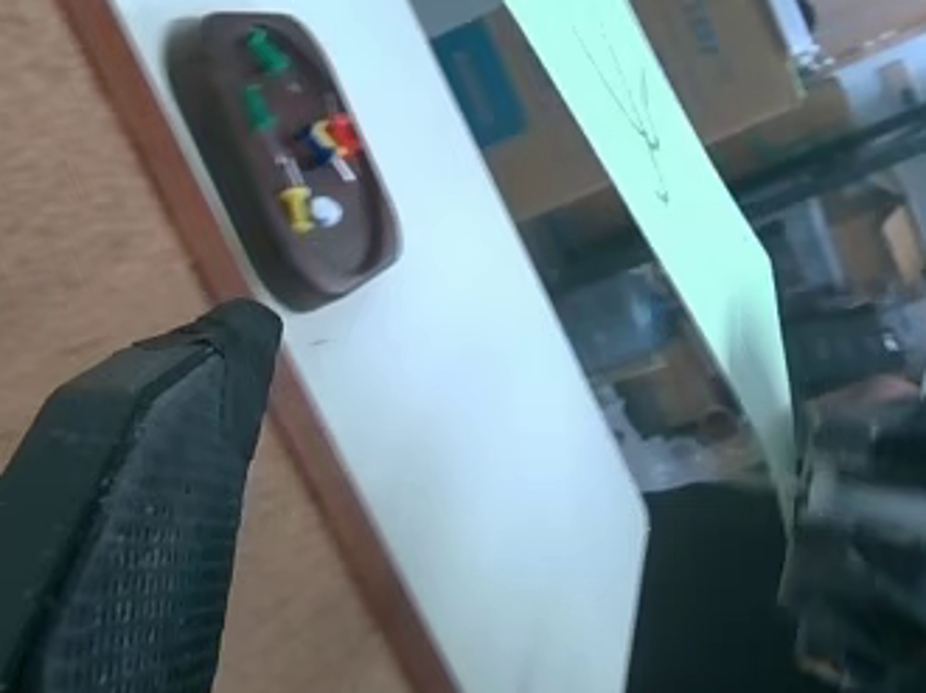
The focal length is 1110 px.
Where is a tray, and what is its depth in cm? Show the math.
Pixel: (200, 60)
Opposite edges: (220, 11), (350, 294)
Span in pixels = √((350 - 220)² + (294 - 11)²) = 311 px
True span ≈ 9.2 cm
Distance = focal length × true span / span in pixels = 1110 × 9.2 / 311 = 32.8 cm
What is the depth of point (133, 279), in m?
0.237
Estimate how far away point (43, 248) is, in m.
0.213
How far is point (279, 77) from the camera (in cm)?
34.4
